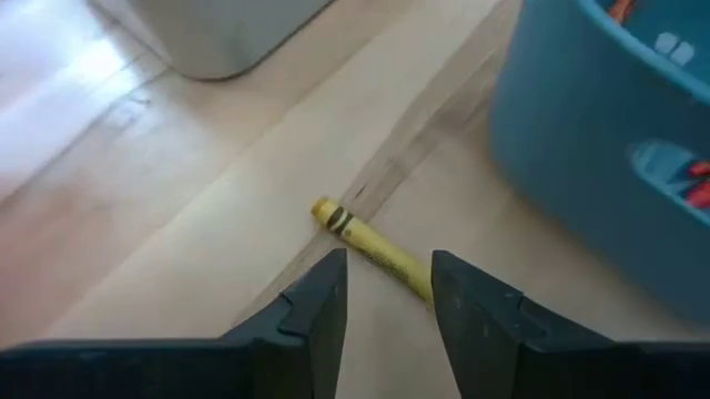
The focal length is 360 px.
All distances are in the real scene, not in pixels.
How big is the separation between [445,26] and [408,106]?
0.048 metres

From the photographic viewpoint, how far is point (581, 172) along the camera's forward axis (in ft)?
0.318

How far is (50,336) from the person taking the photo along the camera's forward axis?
11.9cm

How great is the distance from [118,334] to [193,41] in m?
0.104

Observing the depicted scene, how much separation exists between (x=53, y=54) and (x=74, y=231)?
8.5 centimetres

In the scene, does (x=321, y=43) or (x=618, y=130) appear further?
(x=321, y=43)

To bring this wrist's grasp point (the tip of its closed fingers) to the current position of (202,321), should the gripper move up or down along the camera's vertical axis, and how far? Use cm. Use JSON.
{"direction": "down", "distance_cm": 2.1}

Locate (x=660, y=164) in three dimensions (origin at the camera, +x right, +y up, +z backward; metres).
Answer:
(0.117, 0.015, -0.137)

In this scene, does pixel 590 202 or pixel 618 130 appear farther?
pixel 590 202

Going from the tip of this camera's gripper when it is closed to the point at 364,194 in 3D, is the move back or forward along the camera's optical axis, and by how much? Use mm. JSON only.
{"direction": "forward", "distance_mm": 27}

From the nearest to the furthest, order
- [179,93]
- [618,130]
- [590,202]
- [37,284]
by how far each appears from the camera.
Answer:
[618,130] < [590,202] < [37,284] < [179,93]

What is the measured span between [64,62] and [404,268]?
170 mm

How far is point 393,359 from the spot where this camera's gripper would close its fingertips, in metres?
0.034

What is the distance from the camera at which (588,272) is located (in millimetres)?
128

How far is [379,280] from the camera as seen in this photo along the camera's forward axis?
0.126 metres

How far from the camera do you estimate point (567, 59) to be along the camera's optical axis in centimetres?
7.6

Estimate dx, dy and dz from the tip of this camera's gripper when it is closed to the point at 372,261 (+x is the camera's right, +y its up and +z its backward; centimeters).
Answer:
(-0.5, -0.2, -1.9)

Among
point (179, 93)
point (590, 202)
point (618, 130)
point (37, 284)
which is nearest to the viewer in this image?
point (618, 130)

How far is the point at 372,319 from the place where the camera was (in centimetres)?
12.2

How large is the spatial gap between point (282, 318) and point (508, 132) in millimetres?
93

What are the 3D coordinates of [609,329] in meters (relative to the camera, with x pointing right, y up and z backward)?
(0.086, -0.043, -0.121)

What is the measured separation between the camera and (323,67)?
15.6 centimetres

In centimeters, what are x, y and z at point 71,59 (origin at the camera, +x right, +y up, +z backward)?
(-12.6, 6.3, -15.6)

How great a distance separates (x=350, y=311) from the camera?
12.3cm

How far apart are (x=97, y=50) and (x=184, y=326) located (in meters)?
0.129

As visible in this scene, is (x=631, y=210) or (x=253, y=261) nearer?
(x=631, y=210)

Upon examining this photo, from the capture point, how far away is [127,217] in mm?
133
